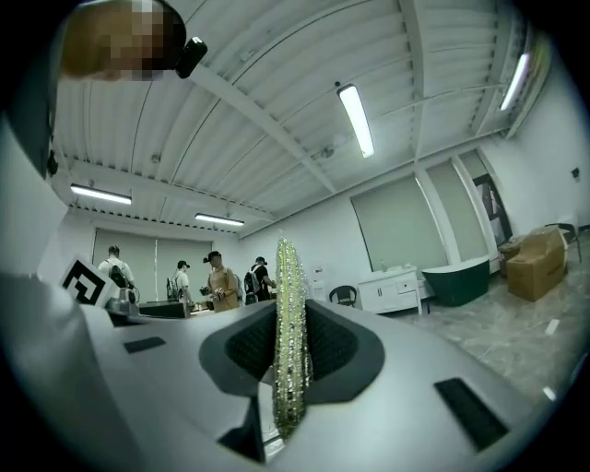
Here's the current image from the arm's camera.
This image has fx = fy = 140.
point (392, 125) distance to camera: 1631mm
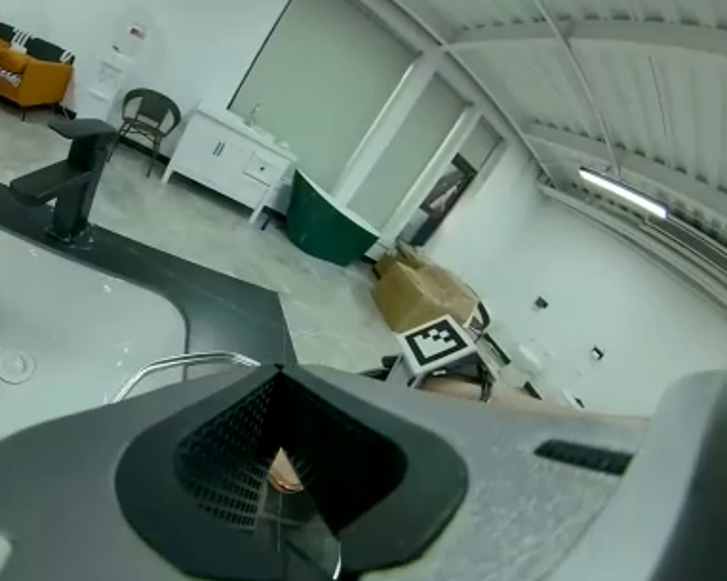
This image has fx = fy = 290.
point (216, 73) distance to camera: 2033mm
